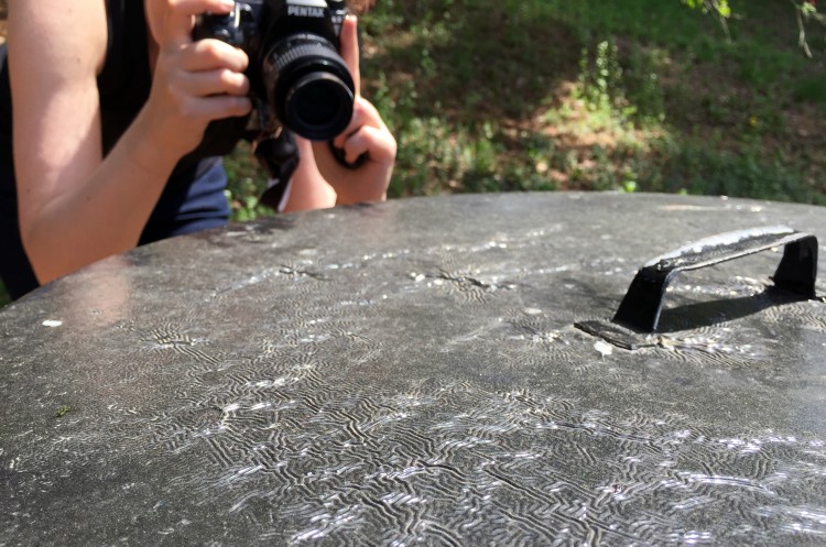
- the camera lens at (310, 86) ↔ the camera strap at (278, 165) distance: 7.6 in.
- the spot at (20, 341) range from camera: 31.4 in.
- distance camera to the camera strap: 46.6 in.
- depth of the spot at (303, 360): 31.1 in.
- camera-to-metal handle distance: 33.9 in.
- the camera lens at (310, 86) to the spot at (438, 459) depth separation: 11.7 in.
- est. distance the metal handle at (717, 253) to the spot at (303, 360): 10.7 in.
